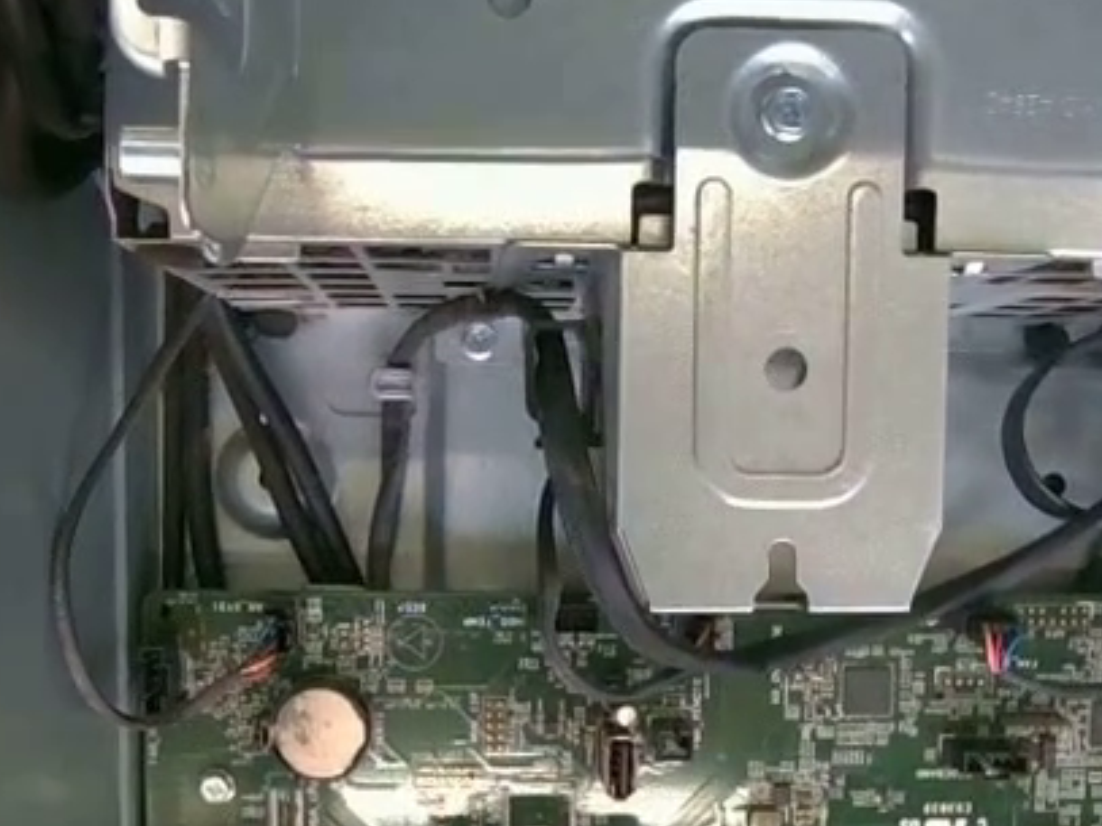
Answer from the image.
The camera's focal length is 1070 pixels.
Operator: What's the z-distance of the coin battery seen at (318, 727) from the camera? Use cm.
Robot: 23.5 cm
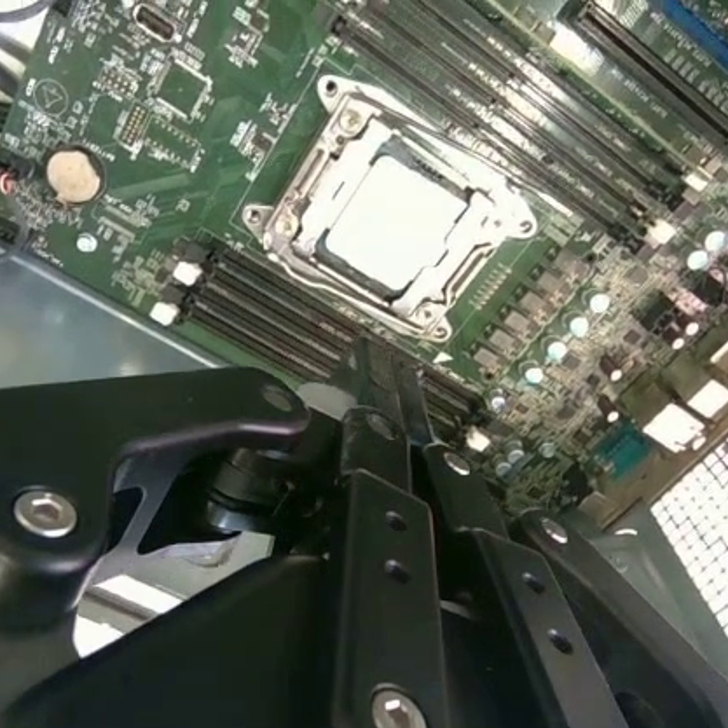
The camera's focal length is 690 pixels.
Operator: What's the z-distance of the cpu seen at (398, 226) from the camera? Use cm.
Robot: 27.4 cm
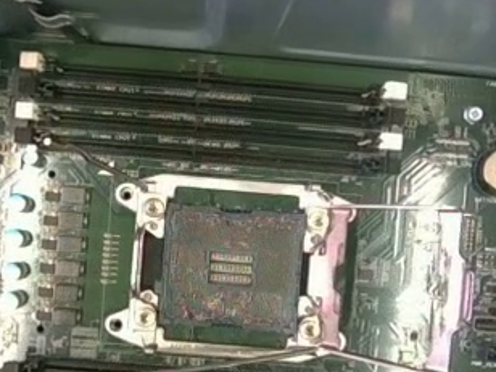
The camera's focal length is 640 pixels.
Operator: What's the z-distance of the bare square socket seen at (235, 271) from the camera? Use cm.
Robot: 27.3 cm
